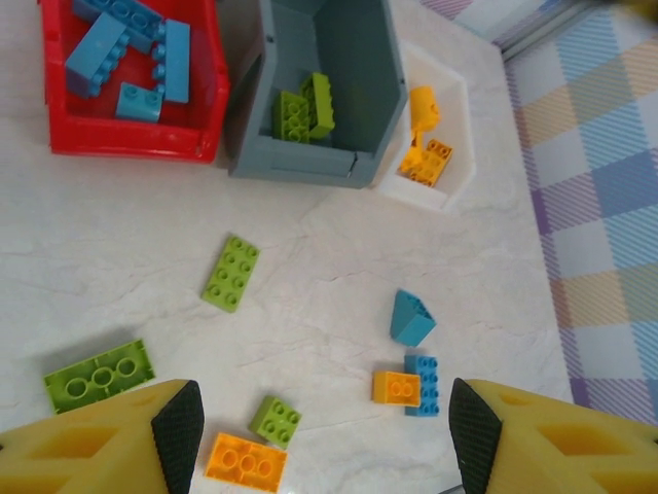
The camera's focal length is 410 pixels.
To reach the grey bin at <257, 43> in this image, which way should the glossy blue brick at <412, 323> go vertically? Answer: Up.
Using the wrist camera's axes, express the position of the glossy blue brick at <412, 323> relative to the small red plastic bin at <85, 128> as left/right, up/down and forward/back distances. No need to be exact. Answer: 10 inches to the right / 7 inches down / 6 inches forward.
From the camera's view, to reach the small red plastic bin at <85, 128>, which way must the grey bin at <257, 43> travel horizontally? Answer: Left.
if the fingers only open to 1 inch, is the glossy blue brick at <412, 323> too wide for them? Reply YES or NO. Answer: YES.
